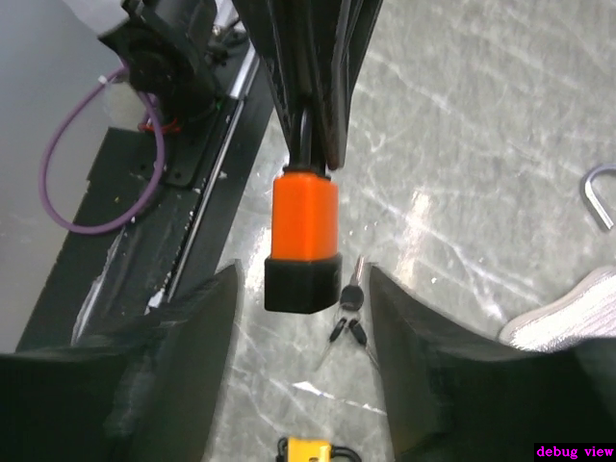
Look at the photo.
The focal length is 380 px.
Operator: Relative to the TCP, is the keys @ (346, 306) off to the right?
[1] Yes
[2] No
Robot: 1
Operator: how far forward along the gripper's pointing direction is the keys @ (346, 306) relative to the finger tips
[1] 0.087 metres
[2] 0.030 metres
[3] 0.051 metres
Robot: 1
